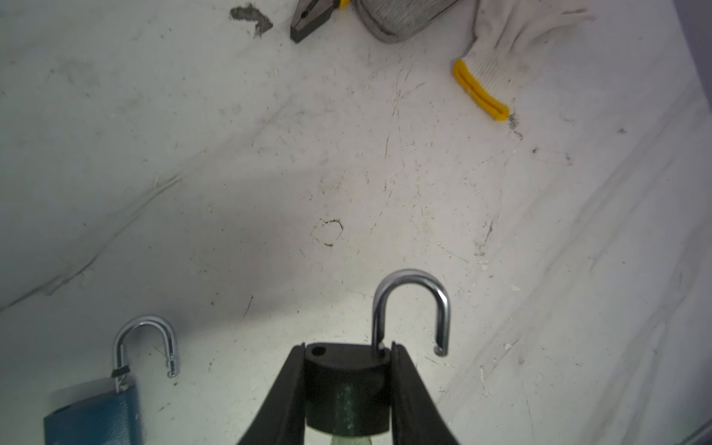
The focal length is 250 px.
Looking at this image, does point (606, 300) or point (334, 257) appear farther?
point (606, 300)

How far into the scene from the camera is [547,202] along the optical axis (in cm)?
24.7

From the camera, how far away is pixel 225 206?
0.175 meters

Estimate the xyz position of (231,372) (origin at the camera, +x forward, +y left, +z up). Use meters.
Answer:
(0.162, 0.076, -0.093)

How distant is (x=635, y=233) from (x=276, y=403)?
39.0 cm

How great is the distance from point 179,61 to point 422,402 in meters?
0.238

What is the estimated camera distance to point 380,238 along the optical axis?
19.9 centimetres

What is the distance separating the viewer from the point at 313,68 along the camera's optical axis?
0.205m

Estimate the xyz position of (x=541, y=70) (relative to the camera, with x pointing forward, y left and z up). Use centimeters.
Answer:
(27.0, -20.7, 15.0)

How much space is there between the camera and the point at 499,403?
20.4 centimetres

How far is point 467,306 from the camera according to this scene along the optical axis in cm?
21.0

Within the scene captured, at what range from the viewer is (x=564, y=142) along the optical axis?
0.264 metres

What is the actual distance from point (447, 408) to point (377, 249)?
0.126 meters

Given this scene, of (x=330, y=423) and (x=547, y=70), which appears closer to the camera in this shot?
(x=330, y=423)

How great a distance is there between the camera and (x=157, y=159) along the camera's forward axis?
16.9 centimetres

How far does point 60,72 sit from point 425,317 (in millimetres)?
299

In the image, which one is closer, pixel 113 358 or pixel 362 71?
pixel 113 358

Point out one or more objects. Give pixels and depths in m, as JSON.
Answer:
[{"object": "table", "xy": [270, 173], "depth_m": 0.185}, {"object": "black padlock", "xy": [347, 381], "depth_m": 0.084}, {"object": "blue padlock", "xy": [96, 412], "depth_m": 0.134}]
